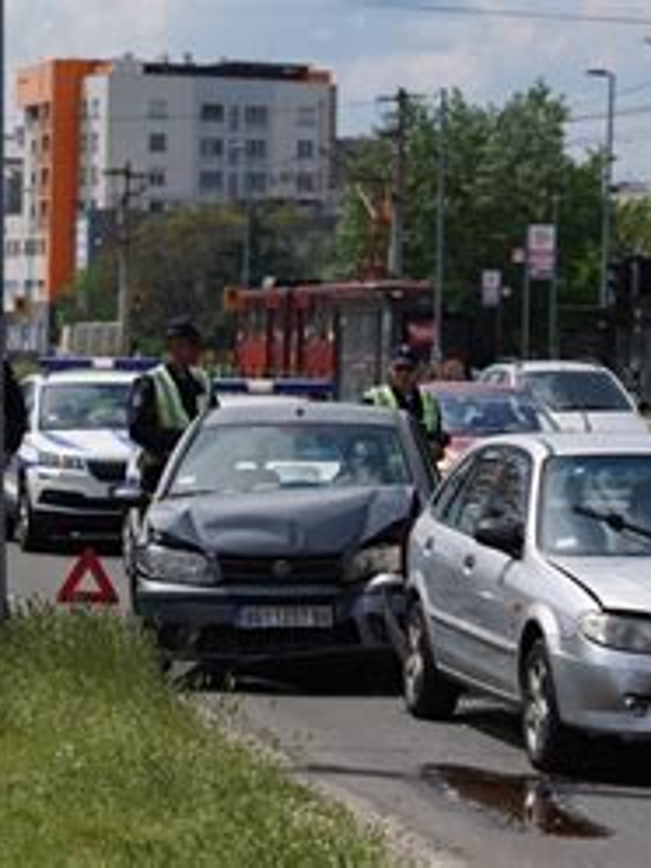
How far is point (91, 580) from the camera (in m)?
15.703
